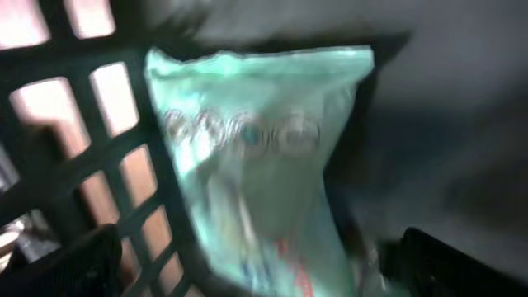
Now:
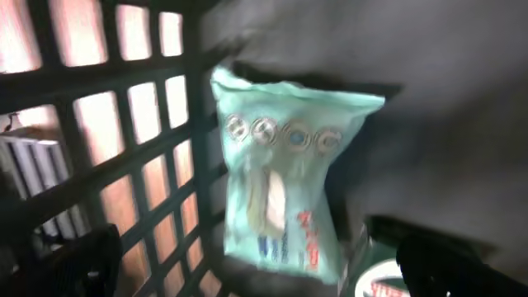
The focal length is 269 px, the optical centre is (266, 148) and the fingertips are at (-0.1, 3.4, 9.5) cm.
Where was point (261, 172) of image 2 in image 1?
[224, 187]
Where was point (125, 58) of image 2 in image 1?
out of view
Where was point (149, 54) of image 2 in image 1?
[49, 36]
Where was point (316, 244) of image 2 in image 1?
[307, 275]
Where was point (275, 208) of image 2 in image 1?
[249, 232]
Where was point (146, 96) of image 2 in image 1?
[64, 94]
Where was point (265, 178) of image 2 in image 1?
[232, 195]
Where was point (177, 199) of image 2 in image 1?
[136, 219]
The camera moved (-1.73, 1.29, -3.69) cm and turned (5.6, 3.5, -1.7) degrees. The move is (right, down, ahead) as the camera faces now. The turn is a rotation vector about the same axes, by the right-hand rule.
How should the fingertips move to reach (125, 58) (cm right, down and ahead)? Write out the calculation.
Match in image 1: out of view, so can't triangulate
Depth ≈ 10.3 cm
Right of the camera = (x − centre x) × depth / focal length = (125 − 266) × 10.3 / 269 = -5.4 cm
Down from the camera = (y − centre y) × depth / focal length = (58 − 148) × 10.3 / 269 = -3.4 cm
Offset = (right, down, depth) − fingertips = (-5.4, -3.4, 10.3) − (-0.1, 3.4, 9.5) = (-5.3, -6.8, 0.8) cm
Between the fingers? no
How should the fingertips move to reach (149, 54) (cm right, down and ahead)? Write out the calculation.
Match in image 1: (49, 36)
Lens distortion: small
Without the rotation = (49, 36) rotated by (-5.6, -3.5, 1.7) degrees = (33, 54)
Disparity in x = 33 − 149 = -116 px
Pixels from centre = 33 − 266 = -233 px
Depth = (focal length × move right − pixels from centre × move ahead) / disparity = (269 × (-1.73) − (-233) × (-3.69)) / (-116) = (-465.37 − 859.77) / (-116) = -1325.14 / (-116) = 11.4 cm
Right of the camera = (x − centre x) × depth / focal length = (149 − 266) × 11.4 / 269 = -5.0 cm
Down from the camera = (y − centre y) × depth / focal length = (54 − 148) × 11.4 / 269 = -4.0 cm
Offset = (right, down, depth) − fingertips = (-5.0, -4.0, 11.4) − (-0.1, 3.4, 9.5) = (-4.9, -7.4, 1.9) cm
Between the fingers? no
